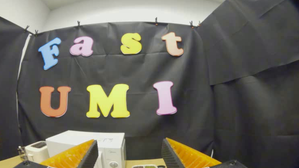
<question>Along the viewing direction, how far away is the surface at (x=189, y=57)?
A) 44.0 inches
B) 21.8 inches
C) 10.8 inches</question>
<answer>A</answer>
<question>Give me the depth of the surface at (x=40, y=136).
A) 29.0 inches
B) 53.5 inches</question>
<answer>A</answer>
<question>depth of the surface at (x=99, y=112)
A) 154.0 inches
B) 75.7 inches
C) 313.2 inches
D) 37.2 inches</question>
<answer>D</answer>
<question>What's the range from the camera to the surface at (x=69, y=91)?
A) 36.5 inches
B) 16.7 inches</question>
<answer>A</answer>
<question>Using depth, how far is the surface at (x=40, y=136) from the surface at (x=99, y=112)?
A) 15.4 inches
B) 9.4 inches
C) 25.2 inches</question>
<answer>C</answer>
